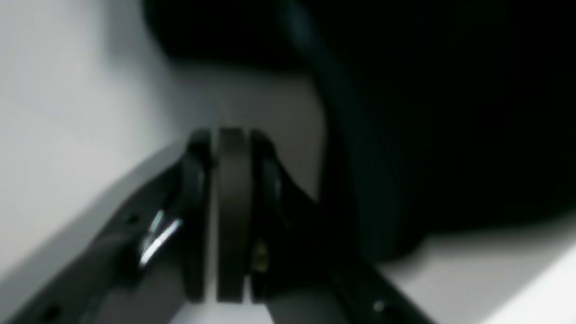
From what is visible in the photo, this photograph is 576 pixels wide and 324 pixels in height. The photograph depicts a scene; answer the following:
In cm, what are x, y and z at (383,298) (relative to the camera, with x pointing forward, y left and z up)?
(6.8, -1.5, -2.2)

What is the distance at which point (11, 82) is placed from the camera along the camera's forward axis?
0.289 ft

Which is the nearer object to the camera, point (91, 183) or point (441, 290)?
point (91, 183)

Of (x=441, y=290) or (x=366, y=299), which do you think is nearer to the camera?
(x=366, y=299)

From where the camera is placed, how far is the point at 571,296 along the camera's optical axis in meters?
0.190

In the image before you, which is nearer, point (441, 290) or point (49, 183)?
point (49, 183)

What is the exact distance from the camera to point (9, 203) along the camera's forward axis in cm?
9.2

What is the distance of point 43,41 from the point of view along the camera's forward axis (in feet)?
0.294

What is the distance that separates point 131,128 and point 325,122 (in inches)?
2.29

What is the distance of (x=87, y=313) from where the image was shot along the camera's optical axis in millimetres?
56

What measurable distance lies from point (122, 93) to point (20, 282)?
5.7cm

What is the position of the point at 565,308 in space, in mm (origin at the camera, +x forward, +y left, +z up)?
(190, -118, -63)

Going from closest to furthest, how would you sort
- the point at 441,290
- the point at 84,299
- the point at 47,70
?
the point at 84,299 → the point at 47,70 → the point at 441,290

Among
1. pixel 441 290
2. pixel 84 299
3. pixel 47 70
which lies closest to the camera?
pixel 84 299

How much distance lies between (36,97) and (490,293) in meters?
0.175

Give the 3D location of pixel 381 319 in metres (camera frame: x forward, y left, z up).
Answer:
(0.063, -0.014, -0.024)

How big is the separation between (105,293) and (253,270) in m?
0.042

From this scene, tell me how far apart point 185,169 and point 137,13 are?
0.042 metres

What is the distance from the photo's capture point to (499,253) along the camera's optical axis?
16.9 cm

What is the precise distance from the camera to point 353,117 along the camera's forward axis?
13.2 centimetres

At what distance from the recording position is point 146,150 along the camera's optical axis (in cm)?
10.4

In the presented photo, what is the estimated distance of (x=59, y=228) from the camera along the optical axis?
9.7cm
